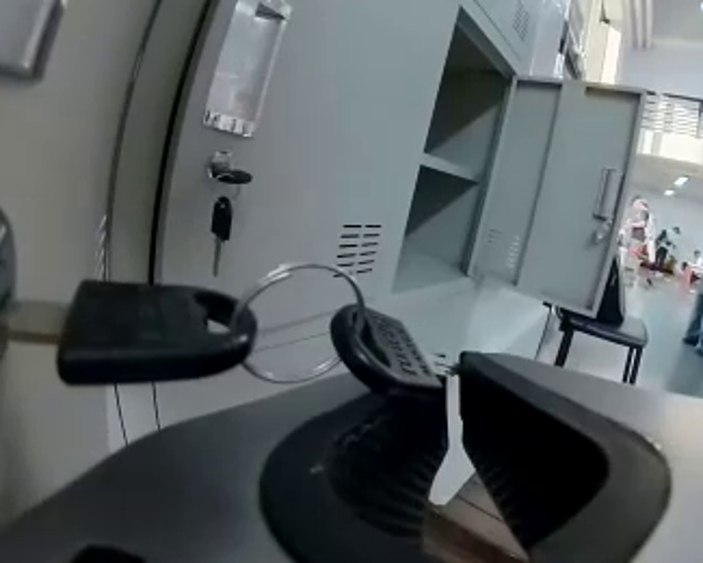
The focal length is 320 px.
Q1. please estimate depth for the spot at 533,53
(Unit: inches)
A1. 19.6 inches.

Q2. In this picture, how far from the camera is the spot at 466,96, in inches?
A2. 24.0 inches.

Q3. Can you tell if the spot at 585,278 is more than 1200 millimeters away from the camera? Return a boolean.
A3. False

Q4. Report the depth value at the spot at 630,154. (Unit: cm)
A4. 38.7 centimeters.

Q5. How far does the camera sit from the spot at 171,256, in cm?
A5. 24.5 centimeters.

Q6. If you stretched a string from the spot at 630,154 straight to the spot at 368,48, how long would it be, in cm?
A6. 47.1 centimeters.

